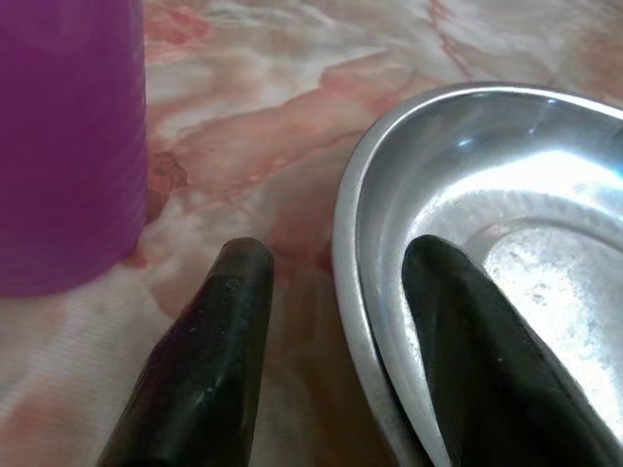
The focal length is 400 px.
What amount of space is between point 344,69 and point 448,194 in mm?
105

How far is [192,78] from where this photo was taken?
0.603 ft

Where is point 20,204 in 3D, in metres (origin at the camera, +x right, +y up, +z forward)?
(-0.057, 0.006, 0.076)

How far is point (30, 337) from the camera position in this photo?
10.1 cm

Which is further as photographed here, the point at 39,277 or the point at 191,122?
the point at 191,122

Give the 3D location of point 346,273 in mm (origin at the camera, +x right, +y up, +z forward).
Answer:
(7, -9, 92)

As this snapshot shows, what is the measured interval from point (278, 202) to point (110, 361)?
74 millimetres

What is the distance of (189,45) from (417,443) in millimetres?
205

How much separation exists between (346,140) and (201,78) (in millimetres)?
75

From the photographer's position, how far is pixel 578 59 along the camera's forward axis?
28.8cm

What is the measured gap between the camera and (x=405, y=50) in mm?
244

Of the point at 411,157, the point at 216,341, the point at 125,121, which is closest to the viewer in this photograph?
the point at 216,341

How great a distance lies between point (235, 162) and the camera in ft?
0.507

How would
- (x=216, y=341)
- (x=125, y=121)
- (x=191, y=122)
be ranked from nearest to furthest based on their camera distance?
(x=216, y=341) → (x=125, y=121) → (x=191, y=122)

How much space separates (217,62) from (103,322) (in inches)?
5.58

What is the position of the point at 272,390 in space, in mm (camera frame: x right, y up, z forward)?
(-12, -41, 104)

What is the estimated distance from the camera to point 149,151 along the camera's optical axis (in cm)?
15.0

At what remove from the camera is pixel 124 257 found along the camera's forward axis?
118mm

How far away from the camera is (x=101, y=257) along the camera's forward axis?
0.353ft

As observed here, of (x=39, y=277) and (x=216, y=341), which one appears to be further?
(x=39, y=277)

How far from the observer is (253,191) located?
14.7 centimetres

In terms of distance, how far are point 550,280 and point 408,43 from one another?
0.585 feet
